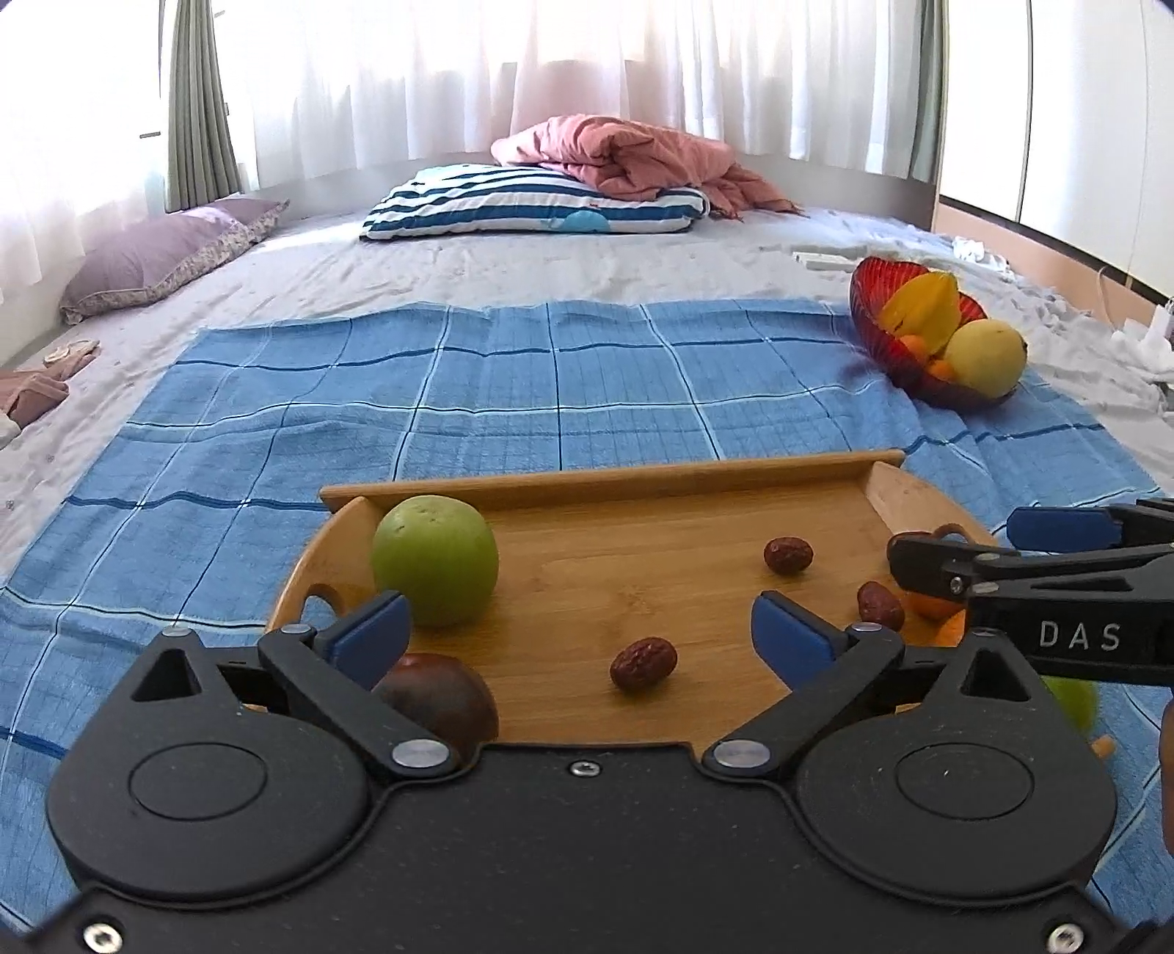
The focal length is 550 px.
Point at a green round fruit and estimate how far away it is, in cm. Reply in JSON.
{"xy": [434, 551], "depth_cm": 21.9}
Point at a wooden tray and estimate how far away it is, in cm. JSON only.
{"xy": [609, 558], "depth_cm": 28.1}
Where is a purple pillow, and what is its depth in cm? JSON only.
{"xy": [156, 256], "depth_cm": 85.1}
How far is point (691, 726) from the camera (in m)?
0.20
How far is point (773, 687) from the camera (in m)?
0.21
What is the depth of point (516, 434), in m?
0.39
